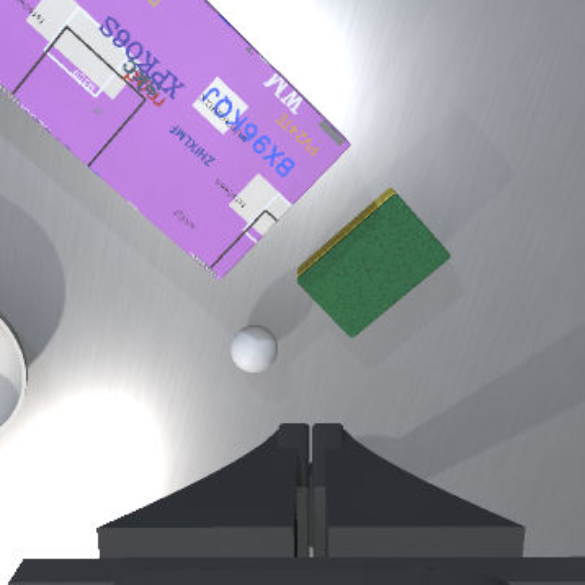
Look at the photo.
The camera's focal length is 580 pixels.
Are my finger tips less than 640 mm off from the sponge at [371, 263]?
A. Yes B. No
A. Yes
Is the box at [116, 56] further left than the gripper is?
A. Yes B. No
A. Yes
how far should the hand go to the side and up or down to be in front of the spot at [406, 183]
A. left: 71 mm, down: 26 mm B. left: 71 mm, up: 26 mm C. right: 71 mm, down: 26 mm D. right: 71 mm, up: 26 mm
D. right: 71 mm, up: 26 mm
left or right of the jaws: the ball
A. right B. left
B. left
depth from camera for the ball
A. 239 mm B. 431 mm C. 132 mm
B. 431 mm
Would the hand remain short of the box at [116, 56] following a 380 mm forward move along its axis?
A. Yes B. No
B. No
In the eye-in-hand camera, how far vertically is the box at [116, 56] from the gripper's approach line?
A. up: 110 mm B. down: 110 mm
A. up: 110 mm
